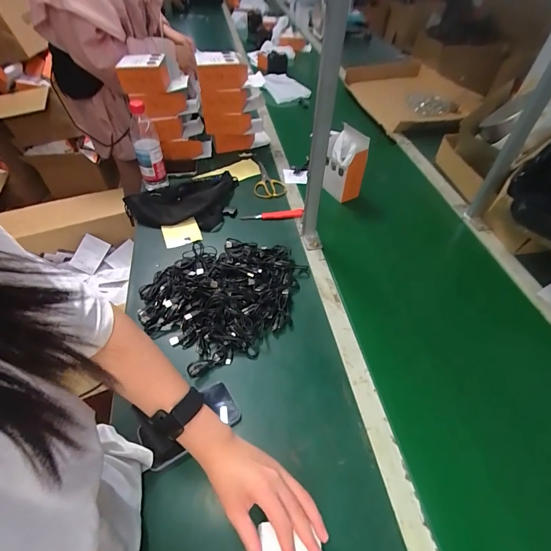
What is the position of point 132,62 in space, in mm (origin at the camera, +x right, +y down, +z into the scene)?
(-359, -535, 823)

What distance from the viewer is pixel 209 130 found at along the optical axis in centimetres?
106.6

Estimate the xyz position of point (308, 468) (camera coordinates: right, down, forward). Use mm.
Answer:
(49, 286, 486)

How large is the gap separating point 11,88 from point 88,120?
75.5 cm

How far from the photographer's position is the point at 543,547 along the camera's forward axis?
1.850 ft

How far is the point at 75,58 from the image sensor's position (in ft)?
2.871

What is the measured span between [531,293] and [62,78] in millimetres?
1455

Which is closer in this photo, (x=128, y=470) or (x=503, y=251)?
(x=128, y=470)

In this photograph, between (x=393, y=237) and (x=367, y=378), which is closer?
(x=367, y=378)

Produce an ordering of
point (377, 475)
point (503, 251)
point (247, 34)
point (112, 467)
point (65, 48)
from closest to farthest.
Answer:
point (112, 467), point (377, 475), point (503, 251), point (65, 48), point (247, 34)

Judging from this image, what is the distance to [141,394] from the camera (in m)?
0.347

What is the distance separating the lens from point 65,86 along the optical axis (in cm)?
109.2

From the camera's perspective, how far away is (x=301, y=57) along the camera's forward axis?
1.612 meters

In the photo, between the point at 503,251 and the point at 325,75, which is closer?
the point at 325,75

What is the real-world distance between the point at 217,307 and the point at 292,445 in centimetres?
26.9

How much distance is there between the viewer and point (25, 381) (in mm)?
132

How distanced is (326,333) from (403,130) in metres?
0.947

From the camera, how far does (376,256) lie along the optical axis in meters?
0.892

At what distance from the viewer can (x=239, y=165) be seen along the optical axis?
1013 millimetres

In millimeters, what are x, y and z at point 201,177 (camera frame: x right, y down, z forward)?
(-216, -287, 957)

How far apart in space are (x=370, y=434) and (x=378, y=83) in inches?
58.83

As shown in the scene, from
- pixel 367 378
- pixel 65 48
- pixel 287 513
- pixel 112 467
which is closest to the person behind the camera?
pixel 287 513

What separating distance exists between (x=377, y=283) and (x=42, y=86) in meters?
1.786
